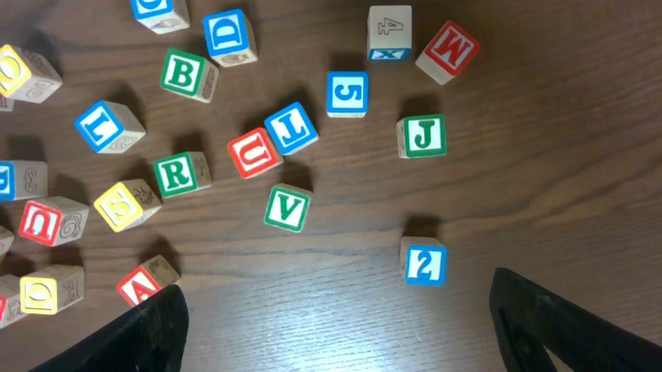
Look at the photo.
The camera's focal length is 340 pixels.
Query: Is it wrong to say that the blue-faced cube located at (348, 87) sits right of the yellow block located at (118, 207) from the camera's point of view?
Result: No
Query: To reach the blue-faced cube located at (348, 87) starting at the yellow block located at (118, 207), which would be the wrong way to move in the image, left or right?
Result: Left
